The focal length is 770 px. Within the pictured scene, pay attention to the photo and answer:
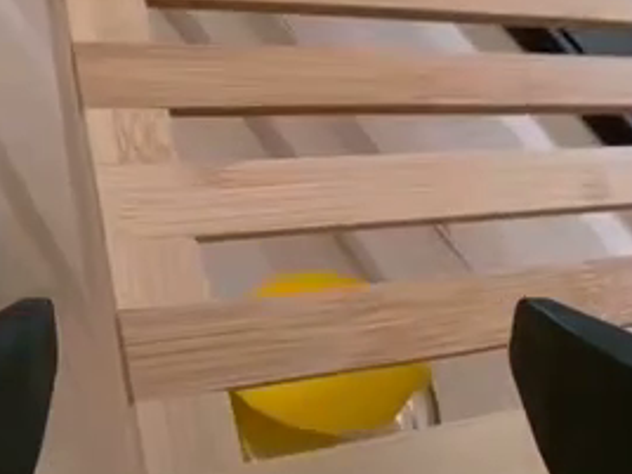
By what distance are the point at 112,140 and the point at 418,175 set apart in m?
0.065

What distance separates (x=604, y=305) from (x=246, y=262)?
0.185 m

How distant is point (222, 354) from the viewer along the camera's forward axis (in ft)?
0.425

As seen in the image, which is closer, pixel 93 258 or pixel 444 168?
pixel 93 258

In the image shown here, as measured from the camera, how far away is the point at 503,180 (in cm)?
17.5

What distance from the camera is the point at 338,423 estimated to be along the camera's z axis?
0.248 meters

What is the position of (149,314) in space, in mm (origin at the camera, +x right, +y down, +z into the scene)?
(-28, 13, 127)

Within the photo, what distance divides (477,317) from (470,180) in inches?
1.23

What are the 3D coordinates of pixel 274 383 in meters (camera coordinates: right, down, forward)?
(-0.007, 0.025, 0.131)

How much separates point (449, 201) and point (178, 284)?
0.209ft

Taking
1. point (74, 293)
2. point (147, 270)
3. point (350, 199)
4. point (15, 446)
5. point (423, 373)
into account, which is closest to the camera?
point (15, 446)

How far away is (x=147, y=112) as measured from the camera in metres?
0.142

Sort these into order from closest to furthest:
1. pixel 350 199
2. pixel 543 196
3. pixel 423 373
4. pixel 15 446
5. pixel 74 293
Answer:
pixel 15 446, pixel 350 199, pixel 543 196, pixel 423 373, pixel 74 293

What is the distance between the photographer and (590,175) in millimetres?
187

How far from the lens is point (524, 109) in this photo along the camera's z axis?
0.192 m

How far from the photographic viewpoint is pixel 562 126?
1.492 feet

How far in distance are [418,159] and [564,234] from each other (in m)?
0.276

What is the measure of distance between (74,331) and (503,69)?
18.5cm

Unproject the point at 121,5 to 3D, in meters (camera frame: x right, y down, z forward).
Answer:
(-0.039, -0.047, 0.150)

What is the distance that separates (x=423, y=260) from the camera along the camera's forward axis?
0.375m

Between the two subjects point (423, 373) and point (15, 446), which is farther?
point (423, 373)

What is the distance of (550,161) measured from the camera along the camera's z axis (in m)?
0.184

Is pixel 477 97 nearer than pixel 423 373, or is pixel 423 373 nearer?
pixel 477 97
